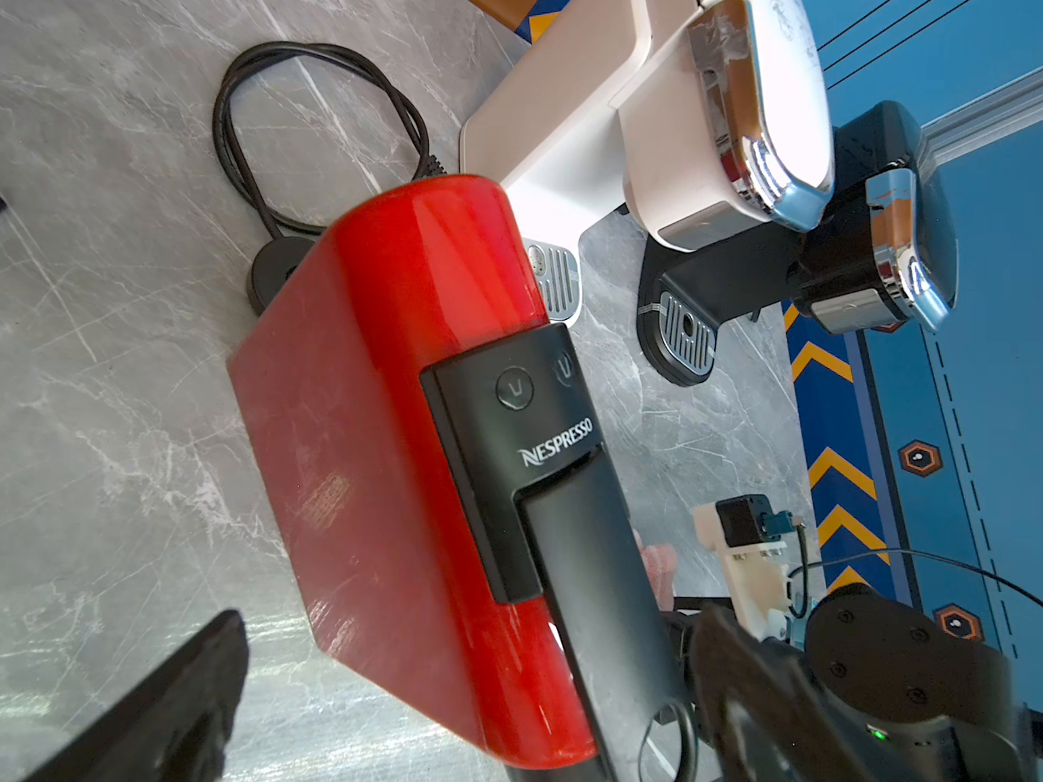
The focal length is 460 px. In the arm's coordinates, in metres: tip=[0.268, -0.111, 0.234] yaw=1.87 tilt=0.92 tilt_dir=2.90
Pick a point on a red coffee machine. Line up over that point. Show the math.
Red coffee machine: pixel (408, 376)
Going straight down, the gripper lands at: (268, 557)
Error right in the picture ~ 0.002 m
Error up in the picture ~ 0.062 m
Picture right, in the arm's axes = (cos(yaw), sin(yaw)) = (cos(1.87), sin(1.87)) = (-0.295, 0.956)
Picture up, in the arm's axes = (-sin(yaw), cos(yaw)) = (-0.956, -0.295)
Move = error right * picture right + error up * picture up = 0.002 * (-0.295, 0.956) + 0.062 * (-0.956, -0.295) = (-0.060, -0.016) m
New position = tip + move = (0.268, -0.111) + (-0.060, -0.016) = (0.208, -0.127) m
Length of the move = sqrt((-0.060)**2 + (-0.016)**2) = 0.062 m
Lined up already (within 0.02 m)? 0.062 >= 0.02, so no
